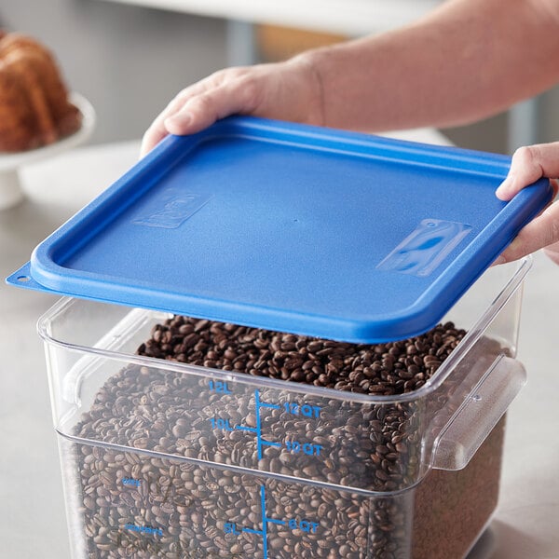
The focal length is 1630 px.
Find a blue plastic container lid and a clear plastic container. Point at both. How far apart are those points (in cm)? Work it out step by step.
Blue plastic container lid: at (291, 232), depth: about 118.4 cm
Clear plastic container: at (277, 446), depth: about 111.8 cm
Offset in the image plane: about 15.0 cm
Depth offset = 118.4 - 111.8 = 6.6 cm
Straight-line distance = sqrt(offset in the image plane^2 + depth offset^2) = sqrt(15.0^2 + 6.6^2) = 16.4 cm
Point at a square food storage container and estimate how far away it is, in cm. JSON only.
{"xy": [306, 282], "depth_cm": 110.5}
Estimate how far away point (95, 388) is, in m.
1.190
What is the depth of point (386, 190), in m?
1.252
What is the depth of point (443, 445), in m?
1.125
